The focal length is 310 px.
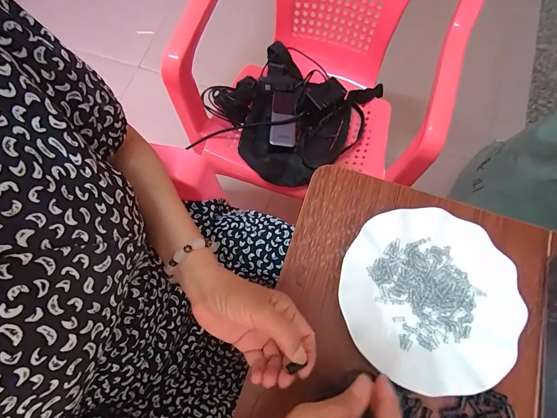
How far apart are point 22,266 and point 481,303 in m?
0.42

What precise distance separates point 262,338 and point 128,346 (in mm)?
148

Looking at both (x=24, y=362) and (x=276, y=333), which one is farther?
(x=276, y=333)

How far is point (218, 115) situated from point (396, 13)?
391 mm

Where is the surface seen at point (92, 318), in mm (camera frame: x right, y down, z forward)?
(-136, 80, 226)

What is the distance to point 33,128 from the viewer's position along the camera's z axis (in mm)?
214

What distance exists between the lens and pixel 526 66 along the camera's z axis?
1.12 metres

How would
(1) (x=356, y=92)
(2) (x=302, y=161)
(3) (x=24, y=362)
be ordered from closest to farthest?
(3) (x=24, y=362) < (2) (x=302, y=161) < (1) (x=356, y=92)

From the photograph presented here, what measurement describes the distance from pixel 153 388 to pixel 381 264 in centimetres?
33.1

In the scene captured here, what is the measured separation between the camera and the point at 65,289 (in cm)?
21.3

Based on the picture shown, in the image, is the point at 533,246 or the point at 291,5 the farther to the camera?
the point at 291,5

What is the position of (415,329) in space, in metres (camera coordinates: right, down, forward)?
(0.147, 0.129, 0.334)

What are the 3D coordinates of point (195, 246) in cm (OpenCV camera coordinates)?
(-8.3, 3.7, 31.2)

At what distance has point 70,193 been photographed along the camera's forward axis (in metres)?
0.22

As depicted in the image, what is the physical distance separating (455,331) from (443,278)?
0.06 meters

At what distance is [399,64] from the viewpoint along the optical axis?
2.979 ft

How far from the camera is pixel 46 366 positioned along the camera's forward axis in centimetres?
19.8

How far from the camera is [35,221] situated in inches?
7.95

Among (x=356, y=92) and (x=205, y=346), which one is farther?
(x=356, y=92)

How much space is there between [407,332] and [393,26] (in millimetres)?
576

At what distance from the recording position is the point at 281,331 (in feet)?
0.88

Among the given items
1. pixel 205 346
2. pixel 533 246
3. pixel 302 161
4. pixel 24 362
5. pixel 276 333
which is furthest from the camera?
pixel 302 161

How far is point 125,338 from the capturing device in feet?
1.09
